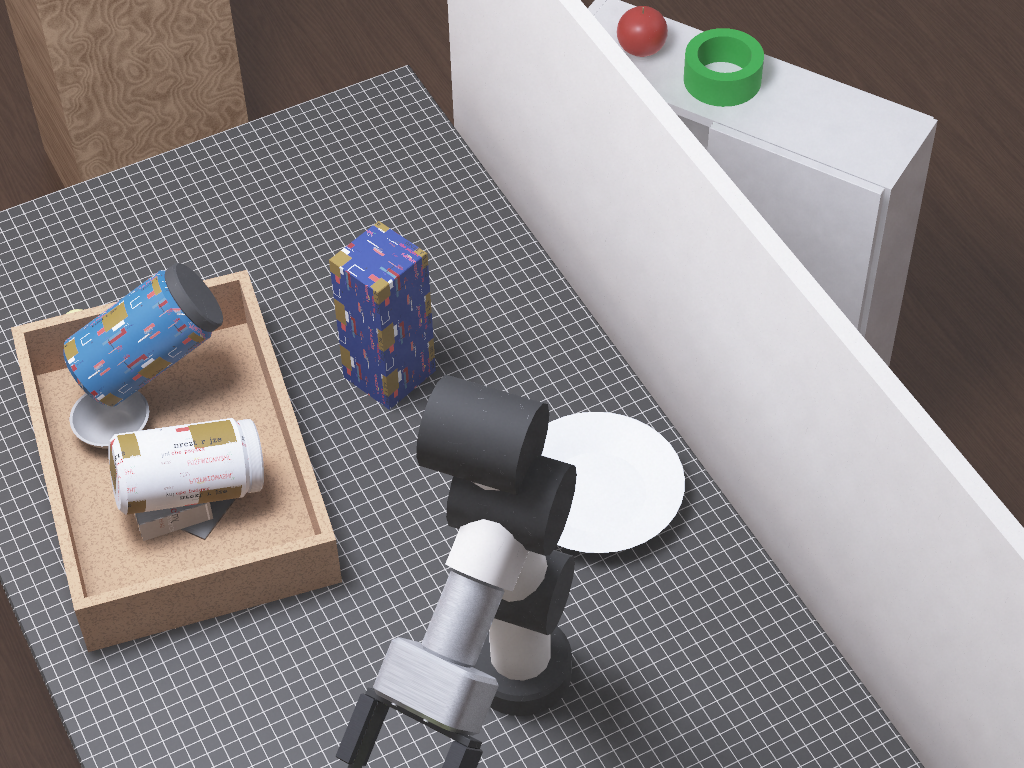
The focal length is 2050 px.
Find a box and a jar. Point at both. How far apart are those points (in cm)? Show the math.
Box: pixel (383, 314), depth ≈ 209.8 cm
Jar: pixel (185, 465), depth ≈ 204.8 cm
Difference in the image plane ≈ 24.8 cm
Depth difference = 209.8 - 204.8 = 5.0 cm
Total distance = sqrt(difference in the image plane^2 + depth difference^2) = sqrt(24.8^2 + 5.0^2) = 25.3 cm
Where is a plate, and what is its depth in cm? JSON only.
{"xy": [615, 480], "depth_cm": 214.5}
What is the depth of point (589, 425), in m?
2.17
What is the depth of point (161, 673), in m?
2.01
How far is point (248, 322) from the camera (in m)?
2.27
